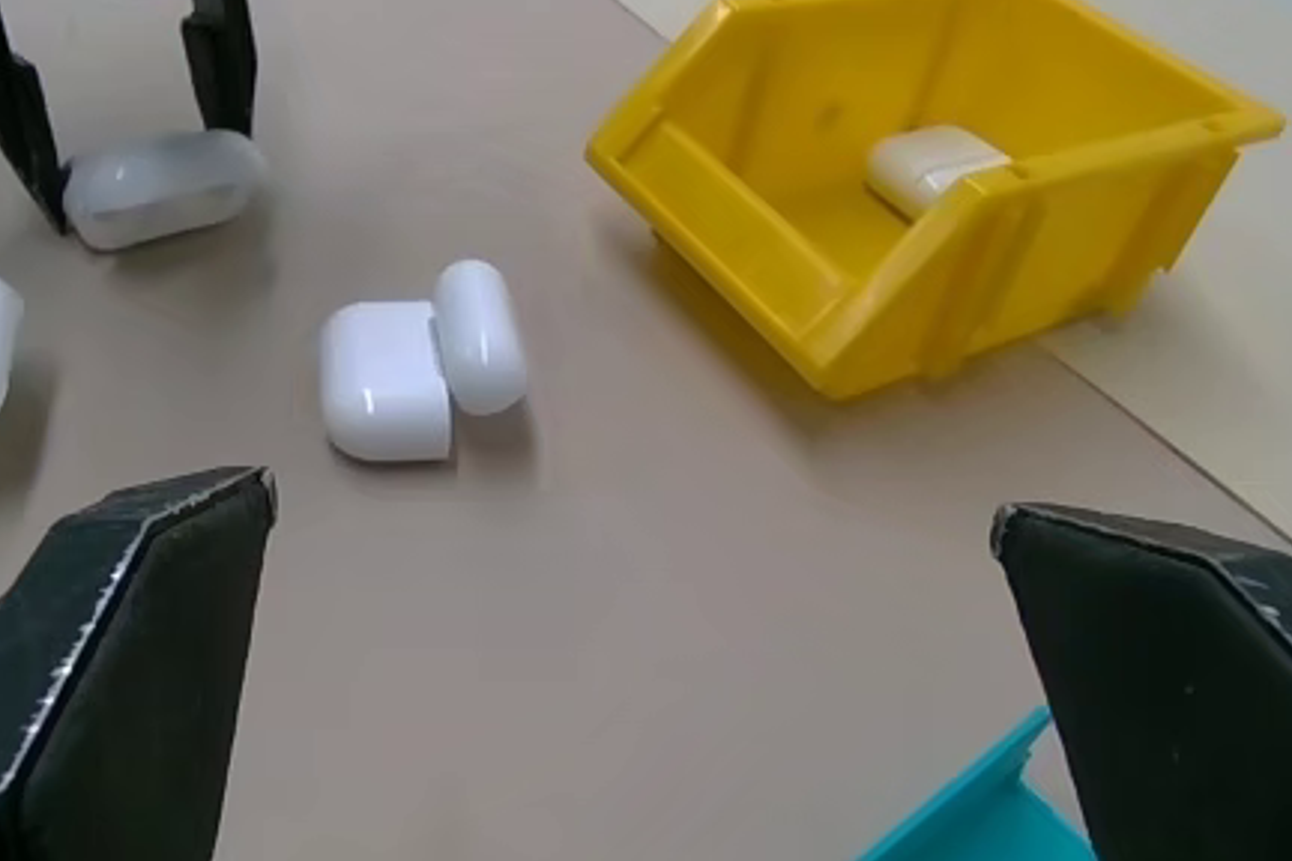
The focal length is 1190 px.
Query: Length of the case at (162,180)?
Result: 55 mm
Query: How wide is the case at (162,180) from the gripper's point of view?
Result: 27 mm
